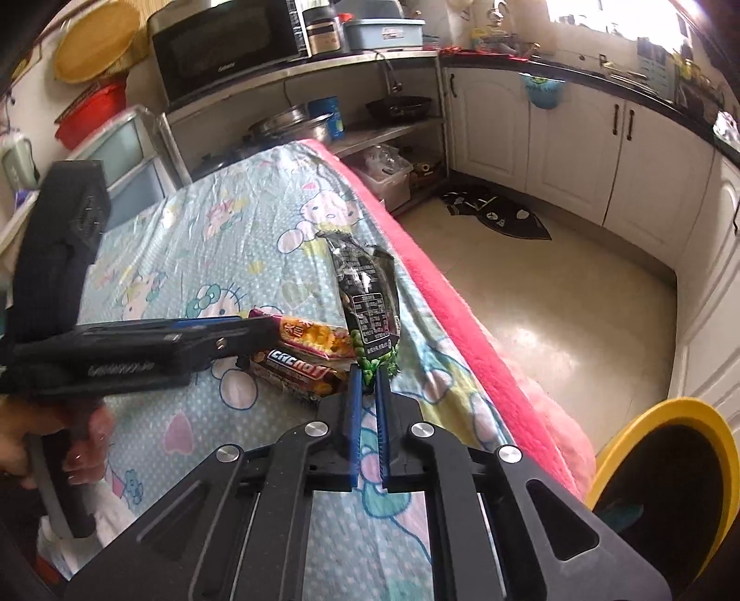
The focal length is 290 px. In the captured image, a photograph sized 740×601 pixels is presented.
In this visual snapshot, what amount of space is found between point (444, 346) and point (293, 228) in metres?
0.198

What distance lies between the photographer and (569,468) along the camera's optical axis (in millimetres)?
105

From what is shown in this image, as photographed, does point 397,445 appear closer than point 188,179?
Yes

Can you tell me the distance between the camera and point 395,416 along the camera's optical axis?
8.9 cm

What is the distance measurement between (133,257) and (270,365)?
408 mm

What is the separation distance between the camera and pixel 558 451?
112 millimetres

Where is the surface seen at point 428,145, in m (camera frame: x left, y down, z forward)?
(-0.327, -0.848, 1.327)

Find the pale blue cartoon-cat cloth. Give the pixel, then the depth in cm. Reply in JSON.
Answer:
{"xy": [194, 258], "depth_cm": 29.8}

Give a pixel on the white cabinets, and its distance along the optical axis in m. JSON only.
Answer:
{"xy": [573, 152], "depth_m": 0.802}

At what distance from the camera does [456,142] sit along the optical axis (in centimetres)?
124.3

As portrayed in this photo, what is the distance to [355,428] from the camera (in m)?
0.083

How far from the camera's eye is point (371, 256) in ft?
0.425

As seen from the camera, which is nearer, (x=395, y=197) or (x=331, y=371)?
(x=331, y=371)

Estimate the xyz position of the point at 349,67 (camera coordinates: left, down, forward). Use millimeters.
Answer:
(92, -1209, 1078)

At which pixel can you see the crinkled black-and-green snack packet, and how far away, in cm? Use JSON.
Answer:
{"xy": [367, 295], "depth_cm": 12.4}

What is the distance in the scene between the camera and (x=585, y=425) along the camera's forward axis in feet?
1.826

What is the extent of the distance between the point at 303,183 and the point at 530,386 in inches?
14.13

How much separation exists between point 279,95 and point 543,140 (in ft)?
3.823

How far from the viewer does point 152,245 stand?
0.363 m
